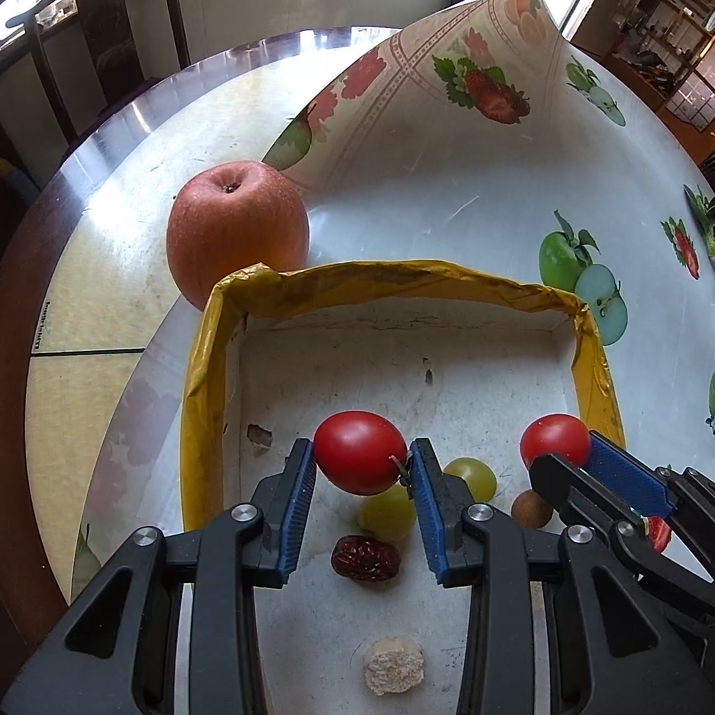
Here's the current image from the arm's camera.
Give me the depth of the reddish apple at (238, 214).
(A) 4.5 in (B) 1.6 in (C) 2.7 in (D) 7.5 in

A

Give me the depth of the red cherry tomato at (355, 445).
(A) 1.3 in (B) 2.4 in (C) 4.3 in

C

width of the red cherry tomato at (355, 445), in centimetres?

3.1 cm.

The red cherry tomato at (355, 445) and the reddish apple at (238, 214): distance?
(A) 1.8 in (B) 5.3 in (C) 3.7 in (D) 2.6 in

C

